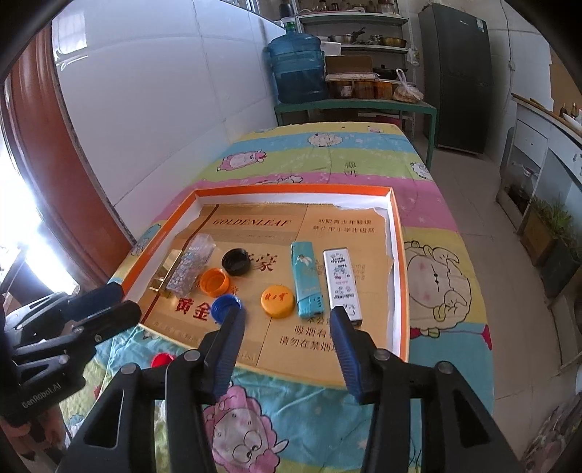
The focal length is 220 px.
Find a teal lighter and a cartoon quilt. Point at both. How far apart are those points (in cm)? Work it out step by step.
Teal lighter: pixel (310, 299), depth ≈ 18.8 cm
Cartoon quilt: pixel (255, 432), depth ≈ 12.8 cm
Gap in the image plane ≈ 10.6 cm
Depth gap = 18.8 - 12.8 = 6.0 cm
Total distance = √(gap in the image plane² + depth gap²) = √(10.6² + 6.0²) = 12.2 cm
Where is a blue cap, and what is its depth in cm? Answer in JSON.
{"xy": [219, 307], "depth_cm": 20.1}
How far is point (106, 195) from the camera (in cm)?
26.7
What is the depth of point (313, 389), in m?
0.147
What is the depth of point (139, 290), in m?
0.239
